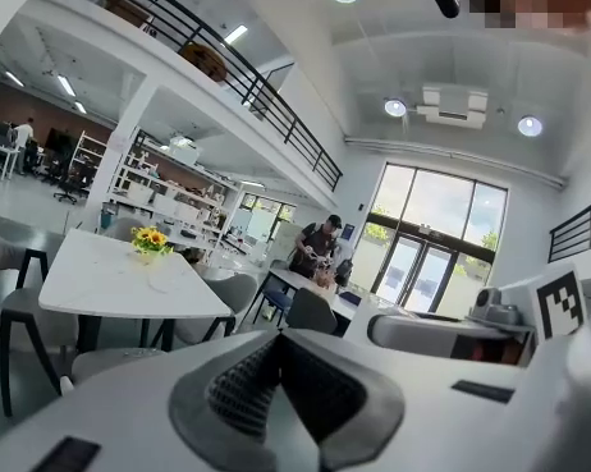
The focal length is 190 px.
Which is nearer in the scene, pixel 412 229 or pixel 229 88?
pixel 229 88

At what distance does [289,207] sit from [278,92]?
3.46 metres

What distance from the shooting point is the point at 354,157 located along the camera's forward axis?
5.59m

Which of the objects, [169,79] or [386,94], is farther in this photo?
[386,94]

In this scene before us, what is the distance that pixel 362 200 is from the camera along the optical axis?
17.190ft

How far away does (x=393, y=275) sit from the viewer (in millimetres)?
4684

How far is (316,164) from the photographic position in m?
4.70

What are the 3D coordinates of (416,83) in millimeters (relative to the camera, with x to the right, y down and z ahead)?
(2806, -3400, 3364)

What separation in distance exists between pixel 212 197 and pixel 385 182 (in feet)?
15.02

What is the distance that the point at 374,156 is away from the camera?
5318 mm

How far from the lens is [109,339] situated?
37.68 inches

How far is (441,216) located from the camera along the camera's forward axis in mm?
4350

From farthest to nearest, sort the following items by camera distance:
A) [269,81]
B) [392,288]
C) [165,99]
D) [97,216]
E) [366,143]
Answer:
[366,143] → [392,288] → [269,81] → [165,99] → [97,216]

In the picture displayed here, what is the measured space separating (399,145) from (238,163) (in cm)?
427.7

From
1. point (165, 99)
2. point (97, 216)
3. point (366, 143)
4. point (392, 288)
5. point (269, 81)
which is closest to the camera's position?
point (97, 216)

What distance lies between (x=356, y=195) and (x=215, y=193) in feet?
12.44

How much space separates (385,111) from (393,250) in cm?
379.5

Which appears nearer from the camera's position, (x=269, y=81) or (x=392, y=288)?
(x=269, y=81)

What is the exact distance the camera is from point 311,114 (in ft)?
13.71

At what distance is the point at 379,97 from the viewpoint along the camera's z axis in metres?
4.26

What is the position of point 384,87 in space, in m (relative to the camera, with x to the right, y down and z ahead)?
(2.252, -3.611, 3.889)

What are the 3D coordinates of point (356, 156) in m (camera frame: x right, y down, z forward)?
(1.874, -2.401, 5.573)

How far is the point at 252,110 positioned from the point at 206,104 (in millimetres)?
1070
